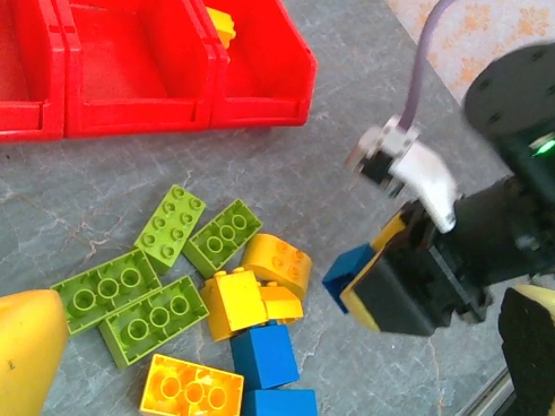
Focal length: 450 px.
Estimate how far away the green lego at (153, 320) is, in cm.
28.6
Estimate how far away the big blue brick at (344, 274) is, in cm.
34.1
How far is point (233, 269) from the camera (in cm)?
36.5
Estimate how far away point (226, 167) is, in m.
0.421
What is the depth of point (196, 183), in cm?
39.3
